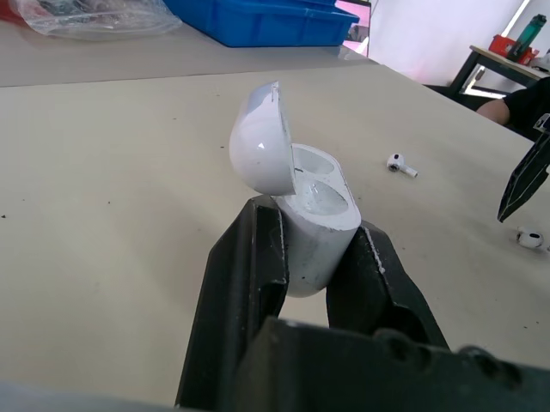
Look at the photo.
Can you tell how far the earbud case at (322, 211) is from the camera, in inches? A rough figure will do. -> Close to 3 in.
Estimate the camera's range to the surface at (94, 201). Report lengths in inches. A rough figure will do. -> The depth is 7 in.
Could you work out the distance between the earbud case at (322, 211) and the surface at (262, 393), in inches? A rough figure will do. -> About 2 in, straight-line.
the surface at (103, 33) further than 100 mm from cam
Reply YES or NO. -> YES
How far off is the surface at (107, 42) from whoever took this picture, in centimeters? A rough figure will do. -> Maybe 36 cm.
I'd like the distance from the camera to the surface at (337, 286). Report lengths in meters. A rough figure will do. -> Roughly 0.08 m.
